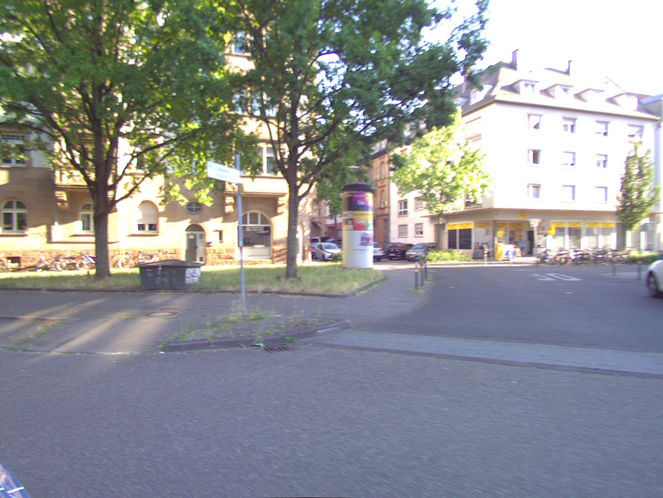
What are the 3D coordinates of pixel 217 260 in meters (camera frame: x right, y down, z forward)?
(-7.30, 0.71, 26.05)

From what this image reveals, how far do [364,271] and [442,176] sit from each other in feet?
55.4

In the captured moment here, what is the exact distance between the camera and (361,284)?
13256mm

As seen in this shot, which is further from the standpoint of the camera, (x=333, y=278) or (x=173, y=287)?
(x=333, y=278)

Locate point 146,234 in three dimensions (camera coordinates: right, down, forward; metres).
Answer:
(-11.34, -0.88, 24.76)

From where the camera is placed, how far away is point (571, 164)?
119 feet

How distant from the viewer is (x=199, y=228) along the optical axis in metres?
25.9

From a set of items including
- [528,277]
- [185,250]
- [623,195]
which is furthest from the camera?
[623,195]

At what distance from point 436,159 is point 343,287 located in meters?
22.8

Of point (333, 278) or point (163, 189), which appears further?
point (163, 189)

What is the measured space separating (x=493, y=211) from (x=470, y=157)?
496 centimetres

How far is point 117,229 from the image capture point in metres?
23.8

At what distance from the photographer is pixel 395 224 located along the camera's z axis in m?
48.7

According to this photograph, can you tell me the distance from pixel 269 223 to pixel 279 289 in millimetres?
16621

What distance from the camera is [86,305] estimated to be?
9.88 m

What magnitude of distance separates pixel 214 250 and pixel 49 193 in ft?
31.8

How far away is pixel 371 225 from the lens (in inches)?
765

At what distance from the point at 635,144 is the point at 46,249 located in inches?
1845

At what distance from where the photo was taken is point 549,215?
3540 centimetres

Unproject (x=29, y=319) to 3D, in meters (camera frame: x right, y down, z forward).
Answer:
(-6.40, 1.45, 8.46)

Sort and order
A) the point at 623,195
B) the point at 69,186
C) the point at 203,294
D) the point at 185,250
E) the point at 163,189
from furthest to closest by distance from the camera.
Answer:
the point at 623,195 > the point at 185,250 > the point at 69,186 > the point at 163,189 > the point at 203,294

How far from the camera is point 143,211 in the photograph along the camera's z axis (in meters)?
24.8

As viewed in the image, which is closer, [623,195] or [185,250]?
[185,250]
